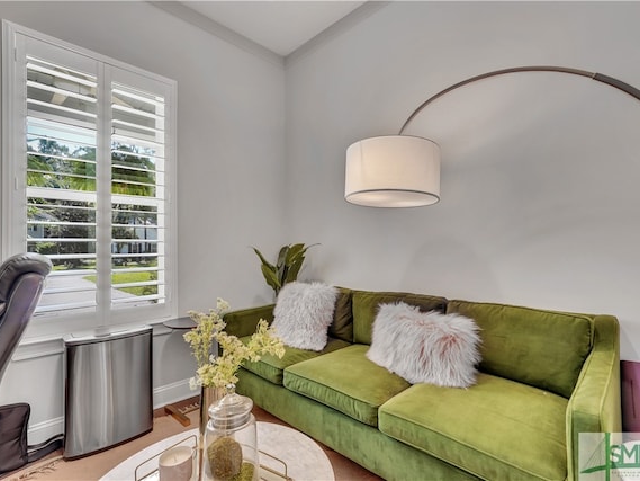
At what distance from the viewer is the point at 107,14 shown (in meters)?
2.34

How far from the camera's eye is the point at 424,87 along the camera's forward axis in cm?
234

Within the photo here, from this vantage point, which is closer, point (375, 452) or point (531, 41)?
point (375, 452)

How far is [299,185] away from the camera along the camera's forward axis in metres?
3.26

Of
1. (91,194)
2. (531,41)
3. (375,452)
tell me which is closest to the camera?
(375,452)

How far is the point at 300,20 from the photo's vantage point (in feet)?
9.30

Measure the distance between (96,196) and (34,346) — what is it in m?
0.96

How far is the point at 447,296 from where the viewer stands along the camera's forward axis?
2236 mm

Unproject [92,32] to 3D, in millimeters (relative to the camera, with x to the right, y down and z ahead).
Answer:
(-1525, -1402, 2284)

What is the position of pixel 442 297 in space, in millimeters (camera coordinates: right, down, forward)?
(806, 376, 2116)

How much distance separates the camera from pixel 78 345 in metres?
1.99

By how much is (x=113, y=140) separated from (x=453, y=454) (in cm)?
267

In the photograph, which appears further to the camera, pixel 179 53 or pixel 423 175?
pixel 179 53

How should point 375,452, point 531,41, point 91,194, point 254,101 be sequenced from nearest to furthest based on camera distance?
1. point 375,452
2. point 531,41
3. point 91,194
4. point 254,101

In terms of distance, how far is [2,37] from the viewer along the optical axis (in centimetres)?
195

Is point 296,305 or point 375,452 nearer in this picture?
point 375,452

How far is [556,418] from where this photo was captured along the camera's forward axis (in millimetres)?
1284

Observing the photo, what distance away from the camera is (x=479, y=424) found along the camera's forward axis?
1.27 meters

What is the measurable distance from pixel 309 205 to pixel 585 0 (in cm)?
230

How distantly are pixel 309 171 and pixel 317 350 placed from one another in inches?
66.3

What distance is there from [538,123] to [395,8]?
145cm

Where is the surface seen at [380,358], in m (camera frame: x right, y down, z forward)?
(0.36, 0.69, 1.89)

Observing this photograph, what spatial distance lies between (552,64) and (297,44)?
224 cm
